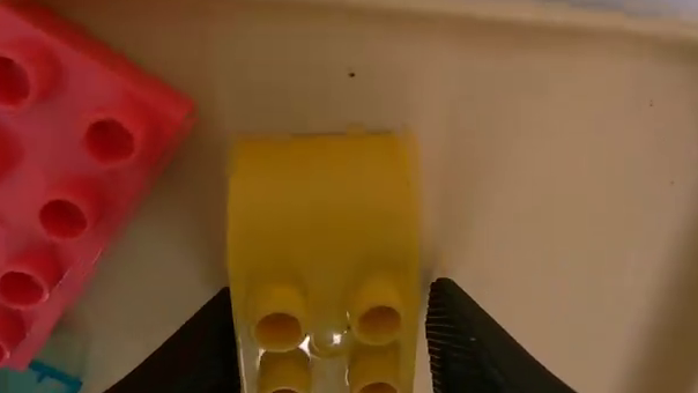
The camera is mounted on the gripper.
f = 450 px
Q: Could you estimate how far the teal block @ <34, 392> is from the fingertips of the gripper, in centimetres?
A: 6.7cm
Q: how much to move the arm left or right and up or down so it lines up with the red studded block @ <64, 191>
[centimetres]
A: 4.2cm left, 3.6cm up
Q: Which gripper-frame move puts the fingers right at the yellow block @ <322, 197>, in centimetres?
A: 0.3cm left, 3.6cm up, 1.4cm back
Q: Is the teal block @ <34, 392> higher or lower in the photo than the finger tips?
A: lower
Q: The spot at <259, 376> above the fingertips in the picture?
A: no
